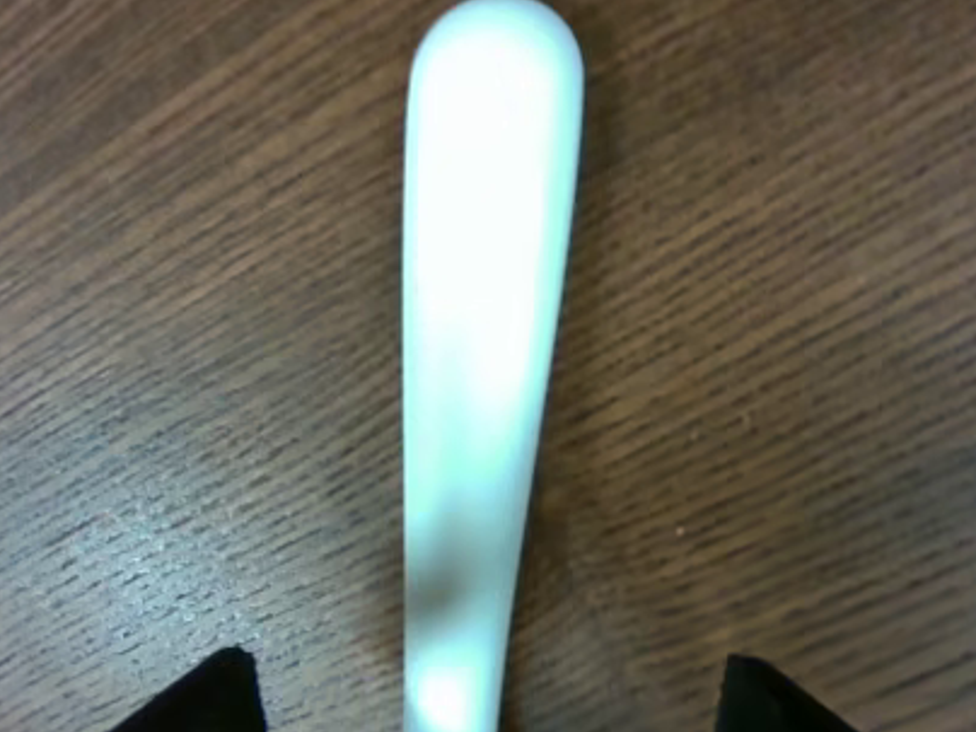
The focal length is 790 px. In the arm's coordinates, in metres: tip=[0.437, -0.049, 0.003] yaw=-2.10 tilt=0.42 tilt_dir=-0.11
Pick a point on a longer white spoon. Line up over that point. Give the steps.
Longer white spoon: pixel (491, 138)
Going straight down, the gripper lands at: (498, 664)
Error right in the image ≈ 0.000 m
Error up in the image ≈ 0.065 m
Image right, in the arm's axes = (cos(yaw), sin(yaw)) = (cos(-2.10), sin(-2.10)) = (-0.505, -0.863)
Image up, in the arm's axes = (-sin(yaw), cos(yaw)) = (0.863, -0.505)
Move = error right × image right + error up × image up = 0.000 × (-0.505, -0.863) + 0.065 × (0.863, -0.505) = (0.056, -0.033) m
Target = tip + move = (0.437, -0.049) + (0.056, -0.033) = (0.493, -0.082) m
Distance to move = √(0.056² + (-0.033)²) = 0.065 m
Lined up before the move (within 0.02 m)? 0.065 ≥ 0.02, so no
